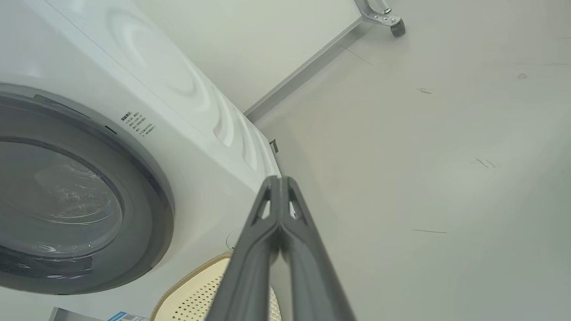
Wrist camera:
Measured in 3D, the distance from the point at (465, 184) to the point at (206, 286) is 552 millimeters.
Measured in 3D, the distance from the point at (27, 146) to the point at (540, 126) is 849 millimeters.
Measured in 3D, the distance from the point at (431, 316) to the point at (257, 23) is 901 millimeters.
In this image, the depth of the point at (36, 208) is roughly 482 millimeters.
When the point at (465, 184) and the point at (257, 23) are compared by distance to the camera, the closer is the point at (465, 184).
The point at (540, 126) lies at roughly 487 millimeters from the camera.
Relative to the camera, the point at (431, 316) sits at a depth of 409 millimeters.
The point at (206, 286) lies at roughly 584 millimeters from the camera.
